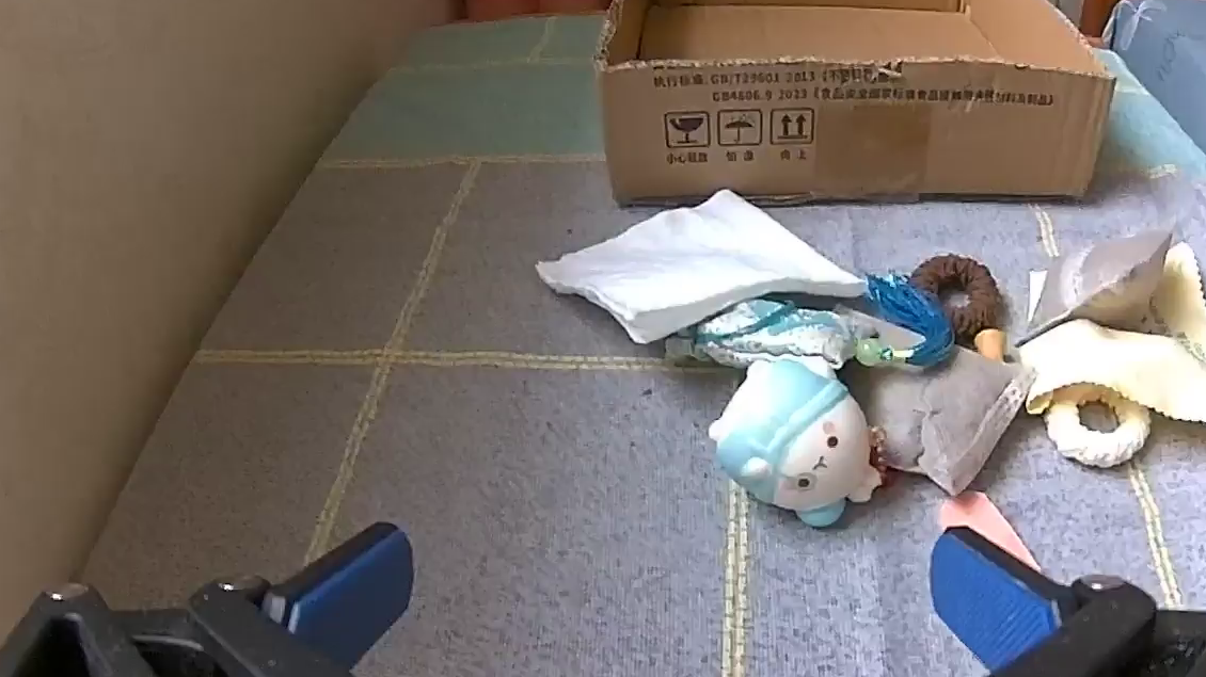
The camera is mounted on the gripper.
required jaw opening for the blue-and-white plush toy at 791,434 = 0.044 metres
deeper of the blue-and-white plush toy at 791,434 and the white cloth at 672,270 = The white cloth
